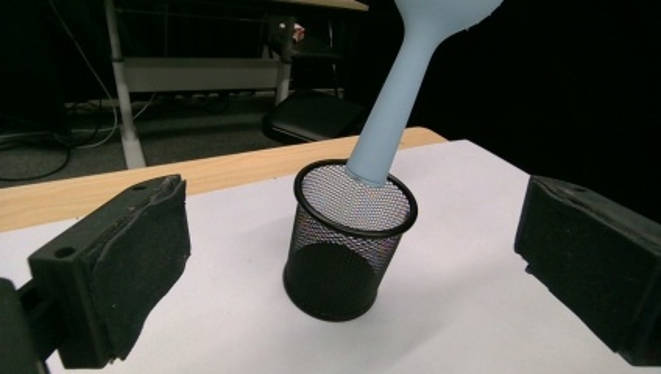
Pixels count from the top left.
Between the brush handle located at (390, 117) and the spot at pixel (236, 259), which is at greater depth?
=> The spot at pixel (236, 259).
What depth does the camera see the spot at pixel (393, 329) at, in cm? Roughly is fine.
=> I'd estimate 27 centimeters.
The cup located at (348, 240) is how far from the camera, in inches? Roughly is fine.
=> Its depth is about 8 inches.
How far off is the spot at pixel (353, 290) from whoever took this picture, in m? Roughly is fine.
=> About 0.25 meters from the camera.
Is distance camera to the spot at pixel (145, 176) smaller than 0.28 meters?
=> No.
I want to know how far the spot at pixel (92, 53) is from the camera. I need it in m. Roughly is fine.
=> 1.50 meters or so.
